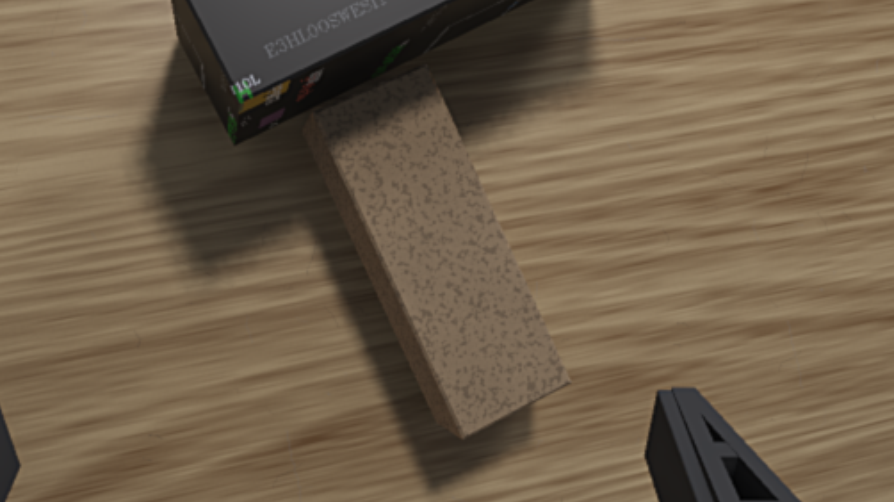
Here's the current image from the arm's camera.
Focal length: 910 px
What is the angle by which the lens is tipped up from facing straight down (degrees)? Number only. 14
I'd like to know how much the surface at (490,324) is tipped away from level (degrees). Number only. 0
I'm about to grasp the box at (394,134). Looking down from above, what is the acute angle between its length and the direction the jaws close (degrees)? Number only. 66
